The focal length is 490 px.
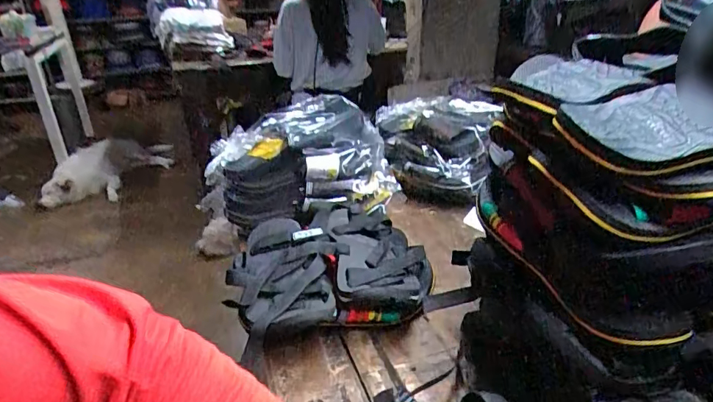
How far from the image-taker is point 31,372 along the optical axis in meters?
0.256

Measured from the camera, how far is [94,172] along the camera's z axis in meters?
1.900

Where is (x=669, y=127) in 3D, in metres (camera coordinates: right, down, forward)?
(0.228, -0.053, 0.357)

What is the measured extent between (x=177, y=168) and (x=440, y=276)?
5.929ft

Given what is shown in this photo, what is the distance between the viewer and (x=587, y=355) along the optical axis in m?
0.412

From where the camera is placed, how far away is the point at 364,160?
750mm

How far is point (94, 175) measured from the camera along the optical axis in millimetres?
1899

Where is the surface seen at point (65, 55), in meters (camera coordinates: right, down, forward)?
(-1.233, -0.614, 2.066)

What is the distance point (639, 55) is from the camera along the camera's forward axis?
48.8cm

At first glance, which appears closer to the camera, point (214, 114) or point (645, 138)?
point (645, 138)

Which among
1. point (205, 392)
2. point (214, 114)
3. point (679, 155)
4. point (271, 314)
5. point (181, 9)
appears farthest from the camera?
point (214, 114)

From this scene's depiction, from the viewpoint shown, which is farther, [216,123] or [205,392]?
[216,123]

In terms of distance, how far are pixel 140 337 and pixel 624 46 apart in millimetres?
485

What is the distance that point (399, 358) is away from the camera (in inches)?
21.97

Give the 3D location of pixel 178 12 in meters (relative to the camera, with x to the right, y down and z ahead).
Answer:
(-0.552, -0.587, 1.520)

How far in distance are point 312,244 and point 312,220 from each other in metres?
0.072

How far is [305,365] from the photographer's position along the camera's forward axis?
1.826ft

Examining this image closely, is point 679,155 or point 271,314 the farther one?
point 271,314

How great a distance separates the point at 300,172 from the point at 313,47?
73.2cm

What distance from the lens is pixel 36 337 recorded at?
0.860 ft

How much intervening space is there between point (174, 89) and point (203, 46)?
40.3 cm

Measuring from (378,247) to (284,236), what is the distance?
0.135 meters

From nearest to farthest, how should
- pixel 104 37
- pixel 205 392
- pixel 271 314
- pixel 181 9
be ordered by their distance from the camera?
pixel 205 392 < pixel 271 314 < pixel 181 9 < pixel 104 37
